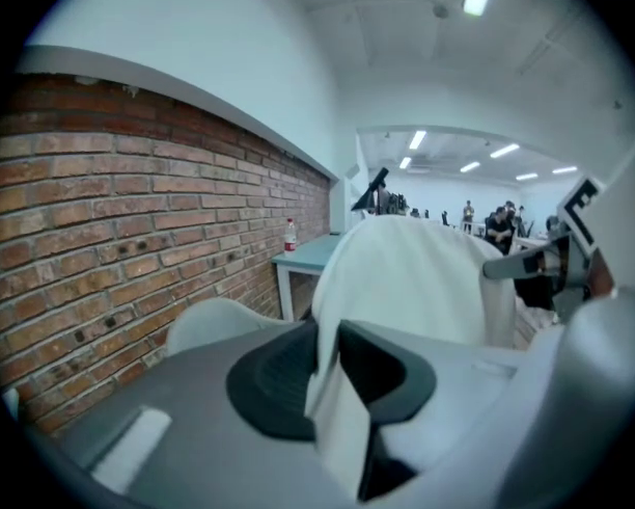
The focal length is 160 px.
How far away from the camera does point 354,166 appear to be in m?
1.722

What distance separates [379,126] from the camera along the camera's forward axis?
1504mm

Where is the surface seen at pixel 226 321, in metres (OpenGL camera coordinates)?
(-0.281, -0.210, -0.432)

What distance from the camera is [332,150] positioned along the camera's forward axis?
1437 millimetres

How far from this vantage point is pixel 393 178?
4862 mm

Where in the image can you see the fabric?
(405,271)

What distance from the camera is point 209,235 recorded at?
535 mm

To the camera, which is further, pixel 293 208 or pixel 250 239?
pixel 293 208

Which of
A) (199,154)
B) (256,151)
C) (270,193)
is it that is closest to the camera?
(199,154)

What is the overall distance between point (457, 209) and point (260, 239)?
20.978 feet

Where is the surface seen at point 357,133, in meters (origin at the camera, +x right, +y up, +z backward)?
(0.515, 1.567, -1.667)

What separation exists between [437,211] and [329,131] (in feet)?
17.274

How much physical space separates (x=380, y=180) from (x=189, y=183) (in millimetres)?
878

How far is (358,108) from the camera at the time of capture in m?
1.487

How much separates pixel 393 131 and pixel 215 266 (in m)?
2.407

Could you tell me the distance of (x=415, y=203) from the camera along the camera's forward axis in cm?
479.5

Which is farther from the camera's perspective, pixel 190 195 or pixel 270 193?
pixel 270 193

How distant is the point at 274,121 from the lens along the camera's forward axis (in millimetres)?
587
